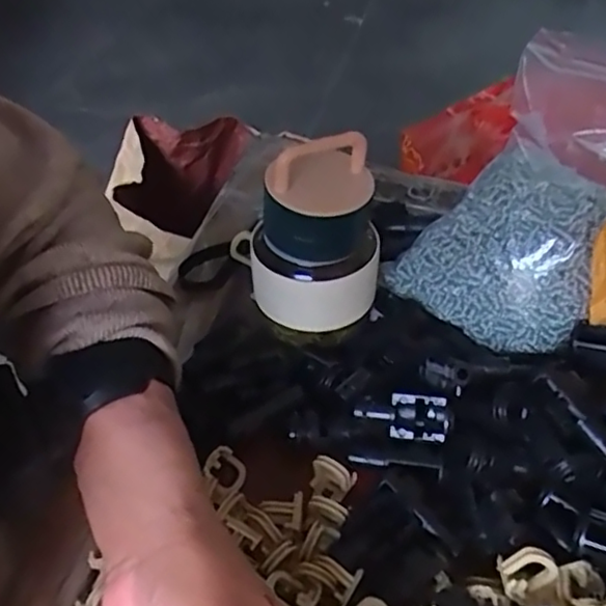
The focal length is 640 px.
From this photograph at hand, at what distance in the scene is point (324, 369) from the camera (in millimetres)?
375

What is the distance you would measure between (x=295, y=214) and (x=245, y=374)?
0.103 m

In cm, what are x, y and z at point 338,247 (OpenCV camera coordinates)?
(2.0, -3.2, 36.3)

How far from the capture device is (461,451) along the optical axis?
1.114 ft

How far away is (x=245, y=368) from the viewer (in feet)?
1.258

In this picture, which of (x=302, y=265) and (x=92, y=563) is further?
(x=302, y=265)

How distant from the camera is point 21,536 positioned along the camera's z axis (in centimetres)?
29.4

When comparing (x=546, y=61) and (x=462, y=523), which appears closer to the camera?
(x=462, y=523)

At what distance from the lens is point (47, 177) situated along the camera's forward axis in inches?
12.04

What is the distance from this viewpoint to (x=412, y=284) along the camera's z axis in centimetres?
41.2

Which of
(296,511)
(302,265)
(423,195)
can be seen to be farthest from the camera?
(423,195)

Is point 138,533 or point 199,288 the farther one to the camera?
point 199,288

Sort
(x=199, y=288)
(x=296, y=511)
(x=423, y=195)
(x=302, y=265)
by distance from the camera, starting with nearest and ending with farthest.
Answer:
(x=296, y=511), (x=302, y=265), (x=199, y=288), (x=423, y=195)

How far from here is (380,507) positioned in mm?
328

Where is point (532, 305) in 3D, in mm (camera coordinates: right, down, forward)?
(133, 1, 368)

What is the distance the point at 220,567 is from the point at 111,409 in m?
0.083

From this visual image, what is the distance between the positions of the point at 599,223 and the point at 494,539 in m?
0.182

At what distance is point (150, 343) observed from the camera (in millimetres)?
297

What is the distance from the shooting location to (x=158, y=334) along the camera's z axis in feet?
0.978

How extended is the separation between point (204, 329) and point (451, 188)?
21.5 centimetres

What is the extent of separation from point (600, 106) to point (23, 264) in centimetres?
35.5

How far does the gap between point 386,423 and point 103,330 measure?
161 mm

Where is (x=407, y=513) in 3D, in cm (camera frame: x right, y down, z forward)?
(5.3, 10.7, 32.5)
